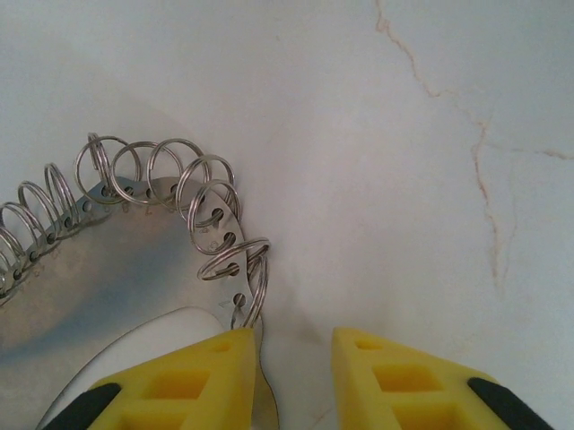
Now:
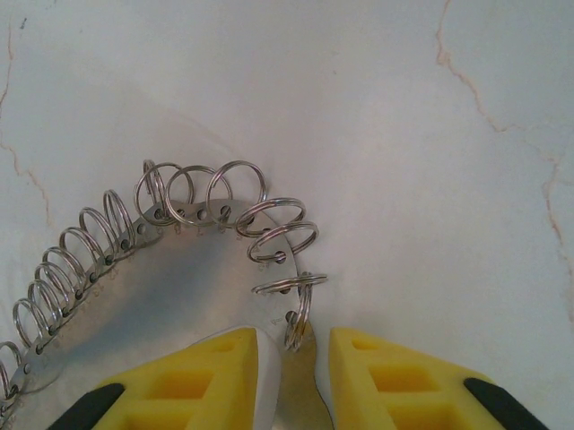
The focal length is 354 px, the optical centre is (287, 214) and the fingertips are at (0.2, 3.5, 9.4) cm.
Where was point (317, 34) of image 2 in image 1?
[262, 1]
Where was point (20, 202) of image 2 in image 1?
out of view
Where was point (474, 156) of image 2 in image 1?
[411, 121]
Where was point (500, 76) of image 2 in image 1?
[435, 42]
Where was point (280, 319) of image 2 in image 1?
[228, 302]
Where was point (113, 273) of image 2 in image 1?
[55, 252]
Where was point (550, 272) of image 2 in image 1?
[477, 231]
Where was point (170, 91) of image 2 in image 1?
[113, 61]
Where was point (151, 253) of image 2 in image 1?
[97, 233]
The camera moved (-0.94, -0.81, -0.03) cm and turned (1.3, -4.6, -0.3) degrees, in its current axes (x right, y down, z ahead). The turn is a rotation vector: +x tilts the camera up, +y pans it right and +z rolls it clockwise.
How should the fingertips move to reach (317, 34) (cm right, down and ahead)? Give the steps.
Match in image 1: (262, 1)
Lens distortion: small
Corrected for the turn = (262, 1) rotated by (-1.3, 4.6, 0.3) degrees = (292, 12)
Disparity in x = 292 - 317 = -25 px
Pixels from centre = 292 - 287 = 5 px
Depth = (focal length * move right - pixels from centre * move ahead) / disparity = (354 * (-0.94) - 5 * (-0.03)) / (-25) = (-332.76 - (-0.15)) / (-25) = -332.61 / (-25) = 13.3 cm
Right of the camera = (x - centre x) * depth / focal length = (317 - 287) * 13.3 / 354 = 1.1 cm
Down from the camera = (y - centre y) * depth / focal length = (34 - 214) * 13.3 / 354 = -6.8 cm
Offset = (right, down, depth) - fingertips = (1.1, -6.8, 13.3) - (0.2, 3.5, 9.4) = (0.9, -10.3, 3.9) cm
Would closing now pinch that exact spot? no
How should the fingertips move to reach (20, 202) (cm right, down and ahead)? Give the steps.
Match in image 1: out of view, so can't triangulate
Estimated depth ≈ 16.4 cm
Right of the camera ≈ -12.6 cm
Down from the camera ≈ -0.5 cm
Offset = (right, down, depth) - fingertips = (-12.6, -0.5, 16.4) - (0.2, 3.5, 9.4) = (-12.8, -4.0, 7.0) cm
Would closing now pinch that exact spot? no
